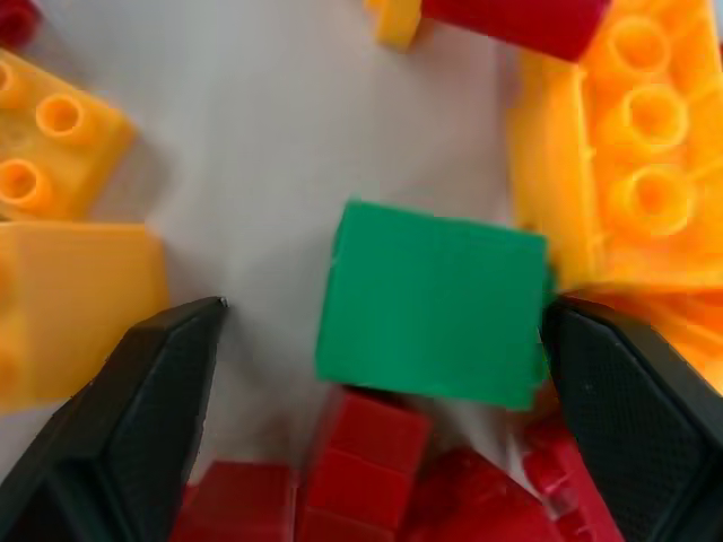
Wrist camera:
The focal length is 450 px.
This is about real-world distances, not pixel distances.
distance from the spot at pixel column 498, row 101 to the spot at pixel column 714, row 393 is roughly 76 mm
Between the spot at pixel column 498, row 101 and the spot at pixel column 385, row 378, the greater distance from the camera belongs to the spot at pixel column 498, row 101.
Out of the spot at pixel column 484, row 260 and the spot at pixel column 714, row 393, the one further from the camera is the spot at pixel column 484, row 260.
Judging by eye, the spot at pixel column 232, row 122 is 103 mm from the camera.
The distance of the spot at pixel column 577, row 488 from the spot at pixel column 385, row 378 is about 46 mm.
